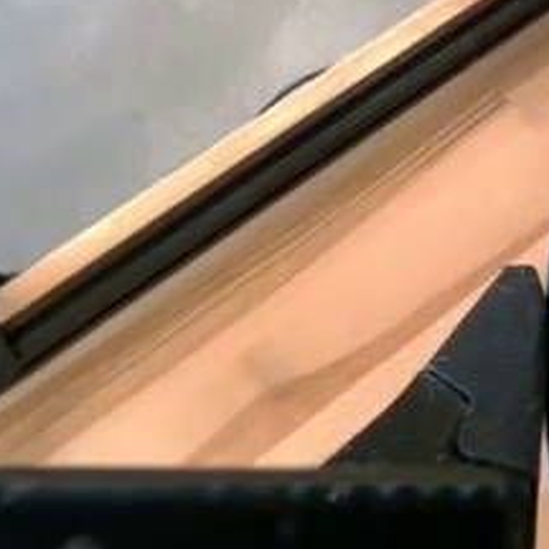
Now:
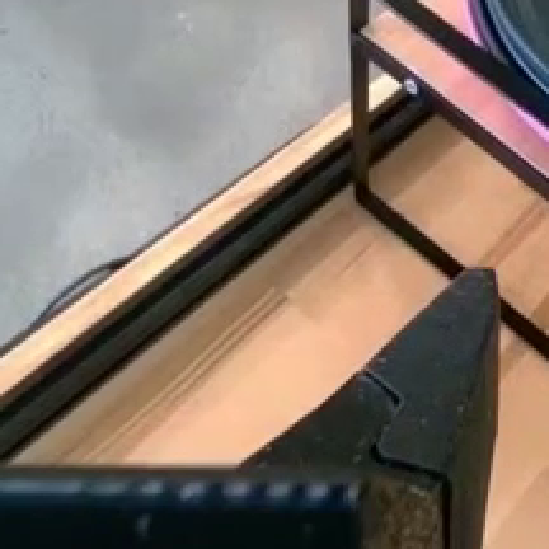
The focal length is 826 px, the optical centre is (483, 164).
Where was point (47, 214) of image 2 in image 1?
[261, 30]
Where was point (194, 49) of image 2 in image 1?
out of view
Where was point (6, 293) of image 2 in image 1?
[224, 100]
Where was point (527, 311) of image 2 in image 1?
out of view
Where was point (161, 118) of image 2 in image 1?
out of view
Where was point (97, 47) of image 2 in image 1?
out of view
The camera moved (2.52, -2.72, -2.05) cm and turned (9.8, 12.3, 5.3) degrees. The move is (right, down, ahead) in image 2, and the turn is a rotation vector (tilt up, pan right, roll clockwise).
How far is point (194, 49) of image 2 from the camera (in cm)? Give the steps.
In image 1: out of view, so can't triangulate
Depth by eye: about 162.5 cm
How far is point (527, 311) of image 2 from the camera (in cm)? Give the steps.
In image 1: out of view, so can't triangulate
Depth by eye: about 45.5 cm
